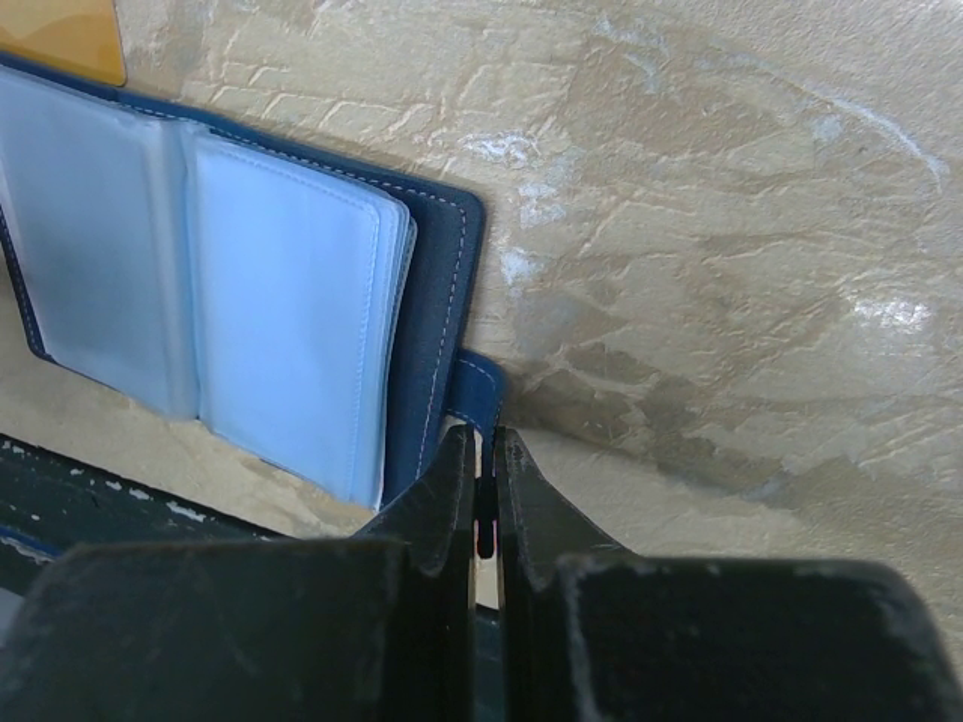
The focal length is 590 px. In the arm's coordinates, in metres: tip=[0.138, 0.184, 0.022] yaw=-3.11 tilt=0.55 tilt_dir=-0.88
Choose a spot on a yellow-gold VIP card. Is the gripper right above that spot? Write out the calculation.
Yellow-gold VIP card: pixel (71, 36)
Spot straight below the gripper: (506, 415)
Error right in the picture: about -0.117 m
Error up in the picture: about 0.093 m
Picture right, in the arm's axes = (cos(yaw), sin(yaw)) = (cos(-3.11), sin(-3.11)) = (-1.000, -0.032)
Picture up, in the arm's axes = (-sin(yaw), cos(yaw)) = (0.032, -1.000)
Move = error right * picture right + error up * picture up = -0.117 * (-1.000, -0.032) + 0.093 * (0.032, -1.000) = (0.120, -0.089) m
New position = tip + move = (0.138, 0.184) + (0.120, -0.089) = (0.258, 0.095) m
Length of the move = sqrt(0.120^2 + (-0.089)^2) = 0.149 m
Lined up (within 0.02 m)? 0.149 >= 0.02, so no
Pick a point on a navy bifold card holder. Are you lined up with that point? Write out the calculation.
Navy bifold card holder: pixel (265, 286)
Spot straight below the gripper: (506, 415)
Error right in the picture: about -0.061 m
Error up in the picture: about 0.034 m
Picture right, in the arm's axes = (cos(yaw), sin(yaw)) = (cos(-3.11), sin(-3.11)) = (-1.000, -0.032)
Picture up, in the arm's axes = (-sin(yaw), cos(yaw)) = (0.032, -1.000)
Move = error right * picture right + error up * picture up = -0.061 * (-1.000, -0.032) + 0.034 * (0.032, -1.000) = (0.062, -0.032) m
New position = tip + move = (0.138, 0.184) + (0.062, -0.032) = (0.200, 0.152) m
Length of the move = sqrt(0.062^2 + (-0.032)^2) = 0.070 m
Lined up (within 0.02 m)? 0.070 >= 0.02, so no
